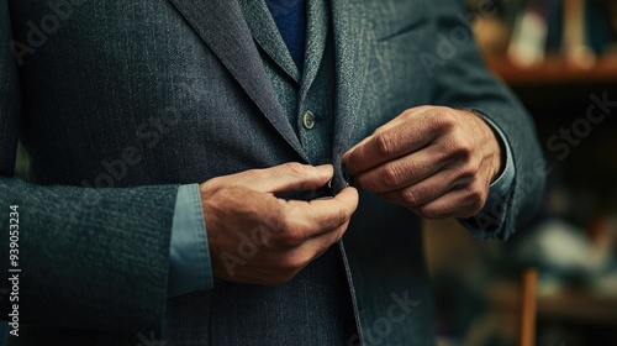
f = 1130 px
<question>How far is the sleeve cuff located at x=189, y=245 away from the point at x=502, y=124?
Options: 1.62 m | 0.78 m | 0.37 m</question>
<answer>0.37 m</answer>
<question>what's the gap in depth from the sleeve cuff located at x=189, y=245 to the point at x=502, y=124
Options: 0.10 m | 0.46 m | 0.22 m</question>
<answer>0.22 m</answer>
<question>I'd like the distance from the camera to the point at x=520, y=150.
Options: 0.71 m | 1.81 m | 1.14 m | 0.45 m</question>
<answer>1.14 m</answer>
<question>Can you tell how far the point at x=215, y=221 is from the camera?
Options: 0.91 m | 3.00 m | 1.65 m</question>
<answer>0.91 m</answer>
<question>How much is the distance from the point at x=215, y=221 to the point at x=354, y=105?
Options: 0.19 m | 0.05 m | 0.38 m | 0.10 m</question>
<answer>0.19 m</answer>
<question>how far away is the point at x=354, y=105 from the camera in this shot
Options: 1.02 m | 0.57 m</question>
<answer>1.02 m</answer>
